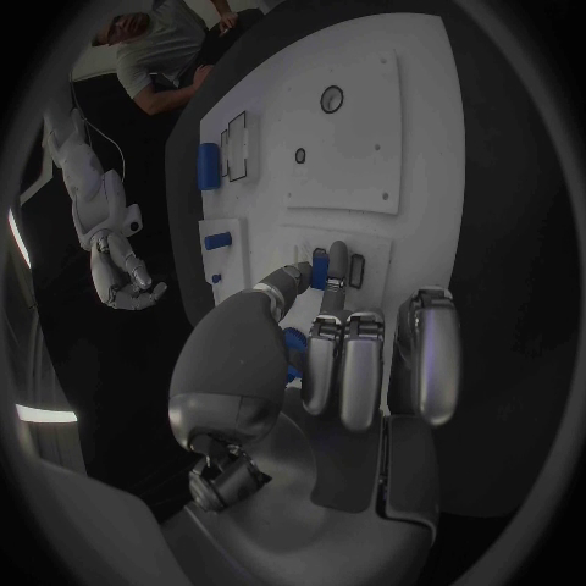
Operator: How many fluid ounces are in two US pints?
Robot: 32 fluid ounces
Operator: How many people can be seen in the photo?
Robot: There is one person in the photo.
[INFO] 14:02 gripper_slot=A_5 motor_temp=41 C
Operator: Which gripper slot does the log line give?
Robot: The log line gives gripper slot A_5.
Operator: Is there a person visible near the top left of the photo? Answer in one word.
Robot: Yes
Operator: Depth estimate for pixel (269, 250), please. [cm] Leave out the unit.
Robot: 21.0
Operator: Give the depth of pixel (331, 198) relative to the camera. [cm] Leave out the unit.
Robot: 13.3
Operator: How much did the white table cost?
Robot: I can't tell what the table cost from a photo.
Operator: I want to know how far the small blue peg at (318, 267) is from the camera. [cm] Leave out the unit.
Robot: 14.1
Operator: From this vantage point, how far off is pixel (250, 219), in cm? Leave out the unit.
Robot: 21.6
